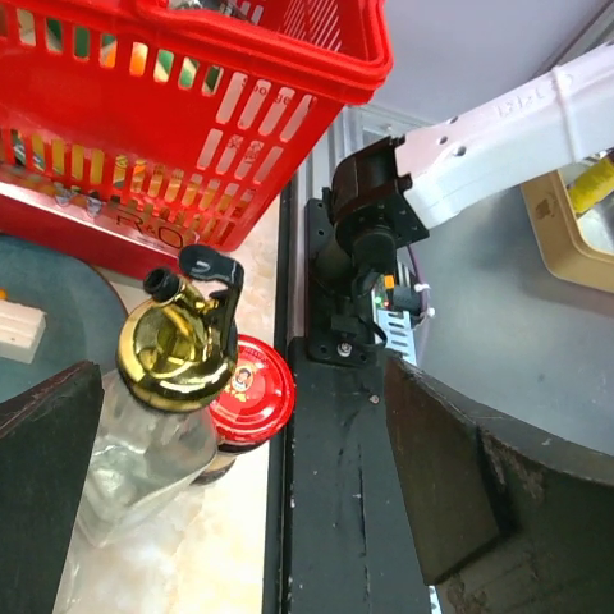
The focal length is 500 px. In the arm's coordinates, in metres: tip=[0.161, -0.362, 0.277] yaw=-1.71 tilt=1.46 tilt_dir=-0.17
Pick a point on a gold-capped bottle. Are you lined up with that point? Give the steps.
Gold-capped bottle: pixel (177, 352)
Spot straight below the gripper: (239, 372)
Error right in the picture ~ -0.020 m
Error up in the picture ~ -0.002 m
Picture right, in the arm's axes = (cos(yaw), sin(yaw)) = (cos(-1.71), sin(-1.71)) = (-0.139, -0.990)
Picture up, in the arm's axes = (-sin(yaw), cos(yaw)) = (0.990, -0.139)
Move = error right * picture right + error up * picture up = -0.020 * (-0.139, -0.990) + (-0.002) * (0.990, -0.139) = (0.001, 0.020) m
Target = tip + move = (0.161, -0.362) + (0.001, 0.020) = (0.162, -0.342) m
Distance to move = sqrt(0.001**2 + 0.020**2) = 0.02002 m
Lined up (within 0.02 m)? 0.02002 >= 0.02, so no
